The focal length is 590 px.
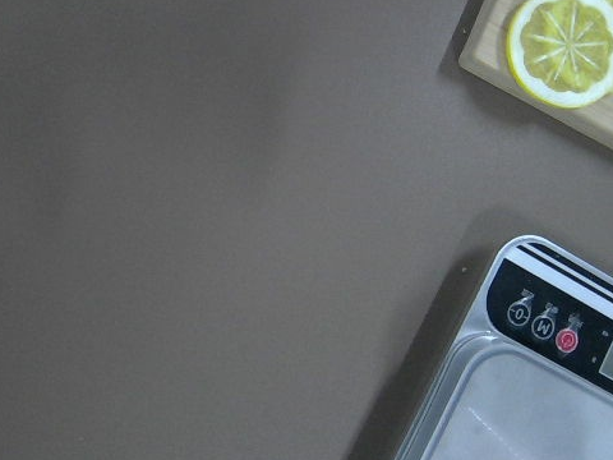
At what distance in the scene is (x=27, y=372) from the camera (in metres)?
0.266

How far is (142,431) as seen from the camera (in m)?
0.277

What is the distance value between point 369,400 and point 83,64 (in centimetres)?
21.3

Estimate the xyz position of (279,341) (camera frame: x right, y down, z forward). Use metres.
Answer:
(-0.014, 0.055, 0.290)

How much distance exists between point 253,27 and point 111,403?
0.626ft

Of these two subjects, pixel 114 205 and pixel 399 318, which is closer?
pixel 114 205

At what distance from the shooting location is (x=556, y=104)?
0.294 metres

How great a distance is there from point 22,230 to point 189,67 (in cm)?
10.8

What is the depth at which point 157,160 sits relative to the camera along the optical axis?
276 millimetres

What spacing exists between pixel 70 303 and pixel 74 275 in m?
0.013

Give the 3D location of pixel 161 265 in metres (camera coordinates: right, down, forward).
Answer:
(-0.069, 0.017, 0.278)

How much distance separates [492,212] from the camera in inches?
12.33

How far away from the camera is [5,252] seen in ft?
0.861

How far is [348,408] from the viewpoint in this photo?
0.979 ft

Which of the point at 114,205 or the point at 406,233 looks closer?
the point at 114,205

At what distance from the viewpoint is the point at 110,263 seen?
0.273m

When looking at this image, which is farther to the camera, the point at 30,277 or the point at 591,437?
the point at 591,437

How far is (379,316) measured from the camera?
301mm

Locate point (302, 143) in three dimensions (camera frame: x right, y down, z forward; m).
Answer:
(-0.002, -0.042, 0.291)

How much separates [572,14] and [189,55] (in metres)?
0.184

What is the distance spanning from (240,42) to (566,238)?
197 millimetres
